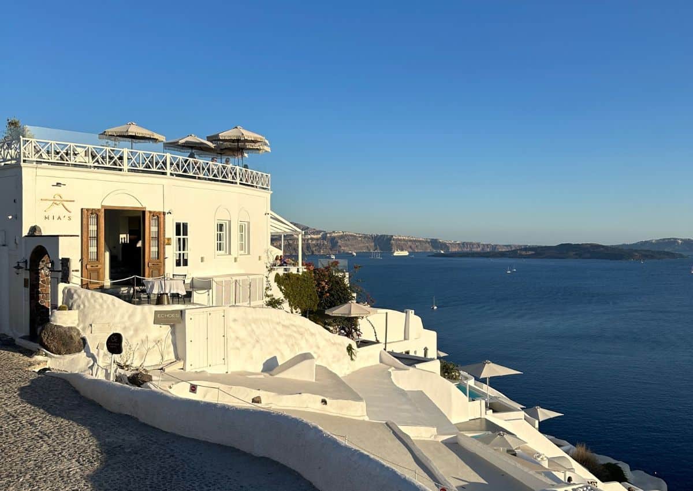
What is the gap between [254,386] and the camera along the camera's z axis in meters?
13.1

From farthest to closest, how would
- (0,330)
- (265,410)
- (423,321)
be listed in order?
(423,321) > (0,330) > (265,410)

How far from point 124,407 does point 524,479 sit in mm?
8885

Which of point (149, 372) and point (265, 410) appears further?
point (149, 372)

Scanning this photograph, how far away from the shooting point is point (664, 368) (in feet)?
148

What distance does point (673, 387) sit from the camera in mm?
39469

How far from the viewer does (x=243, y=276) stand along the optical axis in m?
18.6

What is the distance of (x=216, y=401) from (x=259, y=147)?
14.6 metres

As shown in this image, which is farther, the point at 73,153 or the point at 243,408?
the point at 73,153

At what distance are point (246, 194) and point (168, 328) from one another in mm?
8631

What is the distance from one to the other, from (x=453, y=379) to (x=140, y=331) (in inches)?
602

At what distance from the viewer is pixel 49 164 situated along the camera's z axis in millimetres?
15078

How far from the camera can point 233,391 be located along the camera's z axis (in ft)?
37.3

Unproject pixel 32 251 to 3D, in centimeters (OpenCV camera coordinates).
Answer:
(-873, 17, 1465)

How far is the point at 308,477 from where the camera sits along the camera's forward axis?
6.64 metres

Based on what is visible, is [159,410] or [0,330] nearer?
[159,410]

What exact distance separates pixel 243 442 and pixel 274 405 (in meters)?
4.12

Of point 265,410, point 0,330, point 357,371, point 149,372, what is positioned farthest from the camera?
point 357,371

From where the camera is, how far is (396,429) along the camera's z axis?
460 inches

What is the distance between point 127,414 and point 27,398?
2.20 meters

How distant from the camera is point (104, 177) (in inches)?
626

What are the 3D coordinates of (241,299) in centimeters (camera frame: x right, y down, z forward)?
(-368, 190, 1850)

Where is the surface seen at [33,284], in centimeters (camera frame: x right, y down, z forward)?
(-877, 109, 1477)
